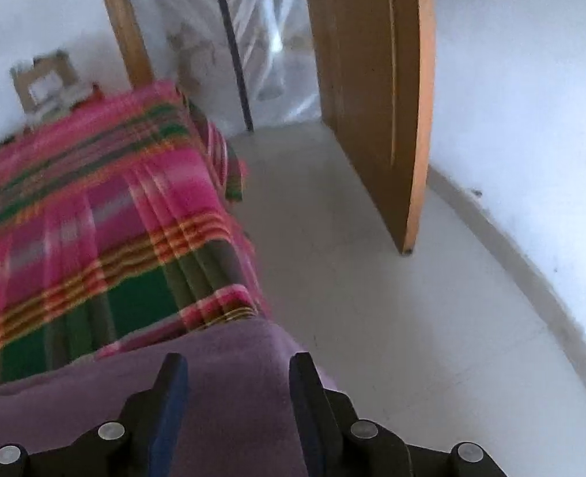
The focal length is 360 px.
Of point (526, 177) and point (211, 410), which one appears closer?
point (211, 410)

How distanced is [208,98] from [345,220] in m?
0.988

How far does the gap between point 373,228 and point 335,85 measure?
724mm

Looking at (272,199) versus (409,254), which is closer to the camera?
(409,254)

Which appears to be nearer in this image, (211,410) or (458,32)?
(211,410)

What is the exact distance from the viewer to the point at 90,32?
103.5cm

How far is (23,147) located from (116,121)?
18.2 cm

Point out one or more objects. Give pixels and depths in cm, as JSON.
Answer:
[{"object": "floor", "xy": [359, 277], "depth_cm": 109.9}]

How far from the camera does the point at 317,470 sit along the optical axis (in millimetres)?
71

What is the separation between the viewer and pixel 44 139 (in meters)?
0.415

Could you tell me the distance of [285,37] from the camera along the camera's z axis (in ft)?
5.355

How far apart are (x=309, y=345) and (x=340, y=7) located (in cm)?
119.1

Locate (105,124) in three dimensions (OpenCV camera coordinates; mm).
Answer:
(-238, -155, 399)

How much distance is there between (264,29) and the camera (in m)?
1.573

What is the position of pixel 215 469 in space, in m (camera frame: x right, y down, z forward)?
(-0.025, 0.081, 0.103)

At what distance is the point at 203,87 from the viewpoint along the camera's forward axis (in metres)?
1.660

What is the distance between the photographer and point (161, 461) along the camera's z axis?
0.228 ft

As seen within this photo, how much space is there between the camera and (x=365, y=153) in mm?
1345
